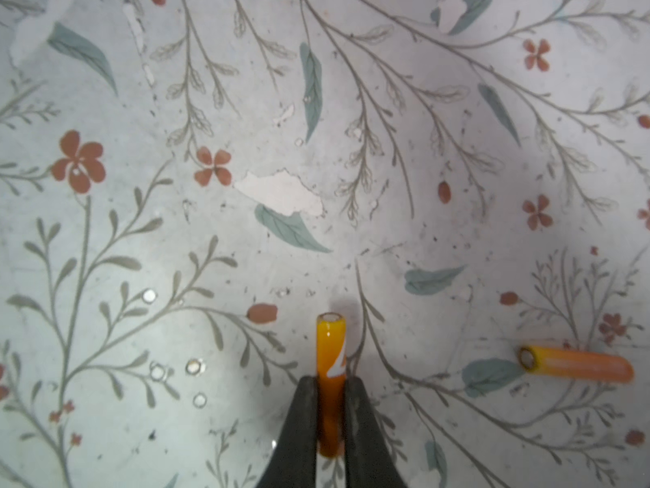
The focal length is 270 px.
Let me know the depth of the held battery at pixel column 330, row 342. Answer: 0.087 m
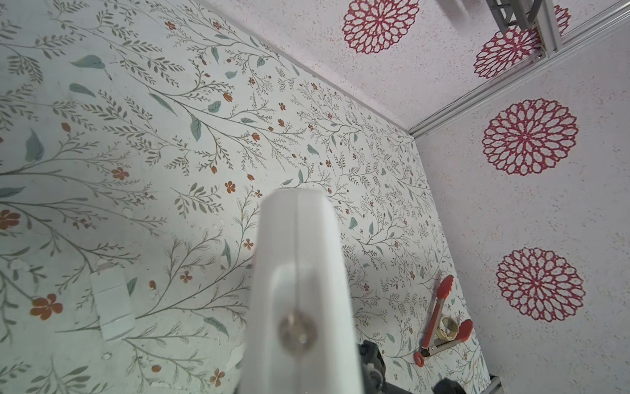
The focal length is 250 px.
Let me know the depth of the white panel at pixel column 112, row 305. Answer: 0.231 m
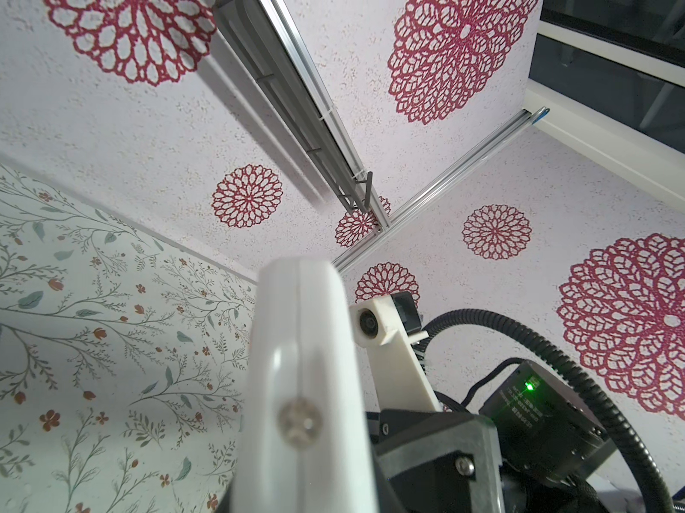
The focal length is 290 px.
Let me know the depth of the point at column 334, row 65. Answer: 0.541 m
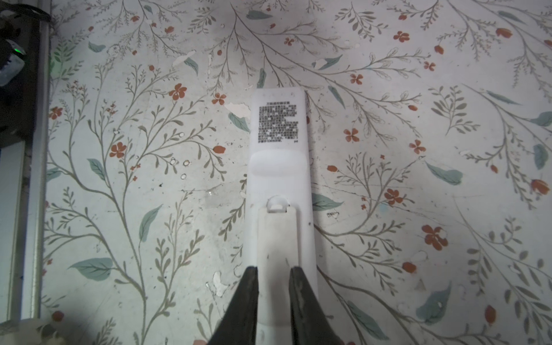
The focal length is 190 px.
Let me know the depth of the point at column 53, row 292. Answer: 0.140 m
